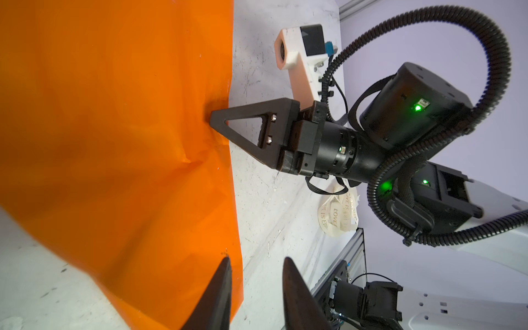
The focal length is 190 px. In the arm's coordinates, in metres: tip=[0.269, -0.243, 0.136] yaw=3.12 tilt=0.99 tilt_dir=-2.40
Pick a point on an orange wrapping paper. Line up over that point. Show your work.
Orange wrapping paper: pixel (74, 132)
Going straight down, the gripper lands at: (169, 238)
Error right in the picture ≈ -0.068 m
Error up in the picture ≈ 0.074 m
Picture right, in the arm's axes = (cos(yaw), sin(yaw)) = (cos(3.12), sin(3.12)) = (-1.000, 0.022)
Picture up, in the arm's axes = (-sin(yaw), cos(yaw)) = (-0.022, -1.000)
Move = error right * picture right + error up * picture up = -0.068 * (-1.000, 0.022) + 0.074 * (-0.022, -1.000) = (0.066, -0.075) m
New position = tip + move = (0.269, -0.243) + (0.066, -0.075) = (0.335, -0.318) m
Distance to move = sqrt(0.066^2 + (-0.075)^2) = 0.100 m
Lined up already (within 0.02 m)? 0.100 >= 0.02, so no
